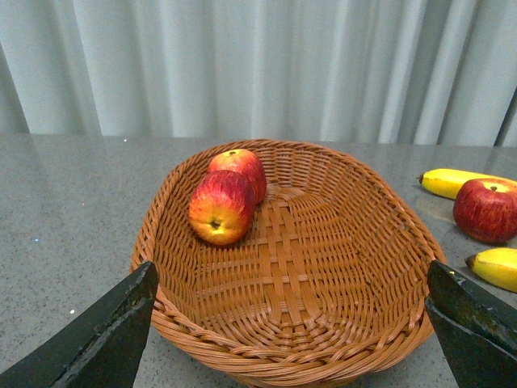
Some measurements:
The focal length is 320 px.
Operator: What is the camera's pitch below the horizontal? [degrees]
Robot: About 29 deg.
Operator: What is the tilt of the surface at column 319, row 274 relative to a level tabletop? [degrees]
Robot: About 3 deg.
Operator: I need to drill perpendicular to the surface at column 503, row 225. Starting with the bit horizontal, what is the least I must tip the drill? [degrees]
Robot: About 1 deg.
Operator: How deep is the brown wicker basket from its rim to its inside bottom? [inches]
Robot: About 2.3 inches.
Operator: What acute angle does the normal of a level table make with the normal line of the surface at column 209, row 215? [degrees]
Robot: About 86 deg.
